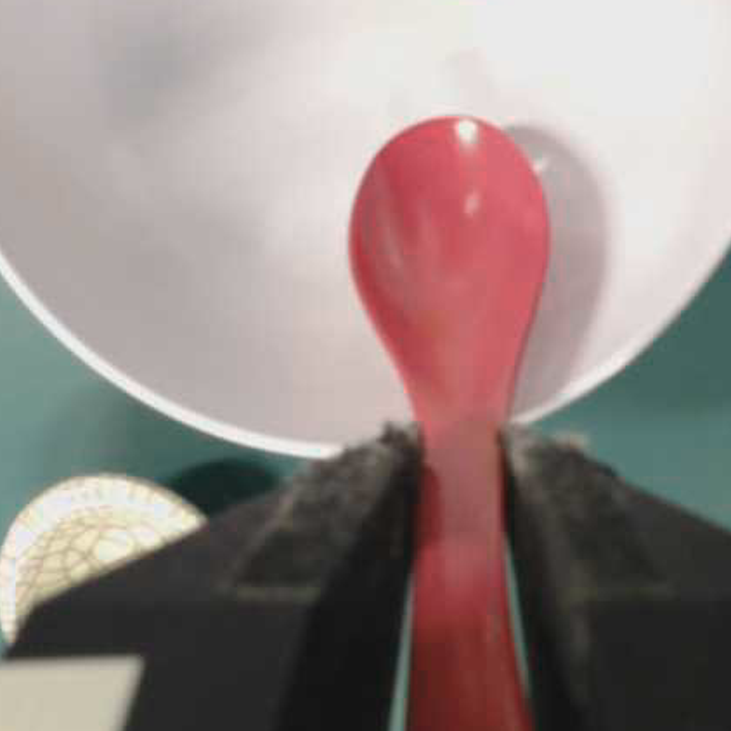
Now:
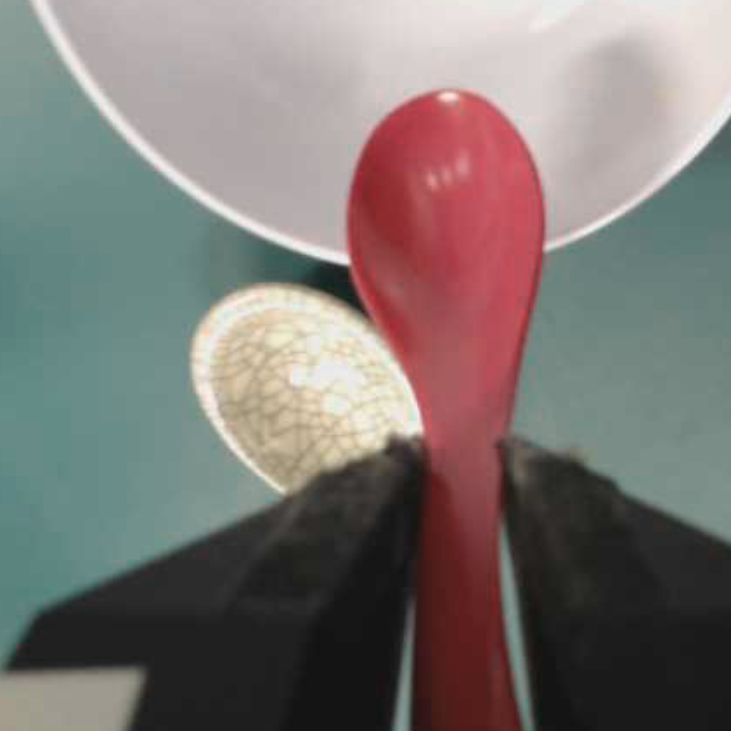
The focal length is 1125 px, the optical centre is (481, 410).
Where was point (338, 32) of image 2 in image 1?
[257, 204]
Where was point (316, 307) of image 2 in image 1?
[164, 508]
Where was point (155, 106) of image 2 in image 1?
[34, 212]
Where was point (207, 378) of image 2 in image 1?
[12, 581]
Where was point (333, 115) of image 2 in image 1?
[232, 278]
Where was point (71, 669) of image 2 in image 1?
on the gripper
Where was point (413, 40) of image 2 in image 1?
[334, 229]
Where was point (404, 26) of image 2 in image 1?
[327, 214]
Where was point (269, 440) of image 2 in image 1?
hidden
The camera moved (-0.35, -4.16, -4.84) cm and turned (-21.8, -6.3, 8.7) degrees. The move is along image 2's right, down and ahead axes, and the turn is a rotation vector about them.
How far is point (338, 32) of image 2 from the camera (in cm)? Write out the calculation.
Match in image 1: (257, 204)
Lens distortion: small
With the camera's turn undone = (257, 204) rotated by (21.8, 6.3, -8.7) degrees = (292, -252)
Disparity in y = -252 − 32 = -284 px
Pixels from centre = -252 − 410 = -662 px
Depth = (focal length × move down − pixels from centre × move ahead) / disparity = (1125 × (-4.16) − (-662) × (-4.84)) / (-284) = (-4680 − 3204.08) / (-284) = -7884.08 / (-284) = 27.8 cm
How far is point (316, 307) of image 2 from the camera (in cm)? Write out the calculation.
Match in image 1: (164, 508)
Lens distortion: small
With the camera's turn undone = (164, 508) rotated by (21.8, 6.3, -8.7) degrees = (272, 113)
Disparity in y = 113 − 307 = -194 px
Pixels from centre = 113 − 410 = -297 px
Depth = (focal length × move down − pixels from centre × move ahead) / disparity = (1125 × (-4.16) − (-297) × (-4.84)) / (-194) = (-4680 − 1437.48) / (-194) = -6117.48 / (-194) = 31.5 cm
